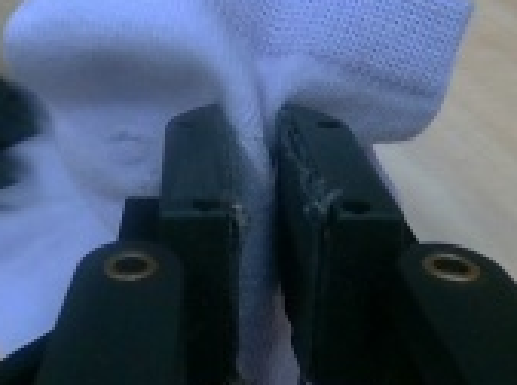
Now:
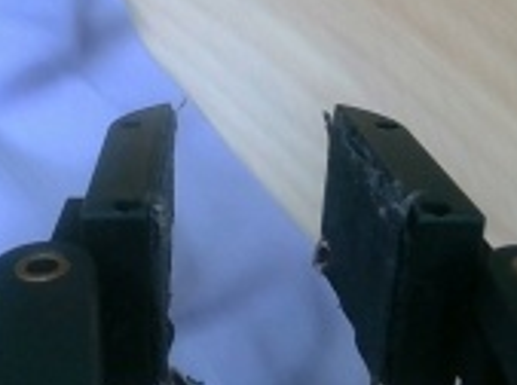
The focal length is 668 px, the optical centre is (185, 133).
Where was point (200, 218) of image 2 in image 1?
hidden
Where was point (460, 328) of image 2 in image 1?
on the gripper
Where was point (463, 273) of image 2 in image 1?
on the gripper
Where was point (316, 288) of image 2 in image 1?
out of view
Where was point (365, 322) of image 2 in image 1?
on the gripper
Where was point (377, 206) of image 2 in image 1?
on the gripper
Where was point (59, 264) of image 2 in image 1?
on the gripper
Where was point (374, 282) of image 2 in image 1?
on the gripper
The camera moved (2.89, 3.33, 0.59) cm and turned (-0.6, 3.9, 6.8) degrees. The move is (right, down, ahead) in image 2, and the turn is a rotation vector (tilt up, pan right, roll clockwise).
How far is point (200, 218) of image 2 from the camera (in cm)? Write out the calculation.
Same point in image 1: hidden, so can't triangulate
Depth by eye ≈ 16.7 cm
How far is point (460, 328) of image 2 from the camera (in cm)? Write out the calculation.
Same point in image 1: it moves with the camera, so can't triangulate
Depth by eye ≈ 7.4 cm
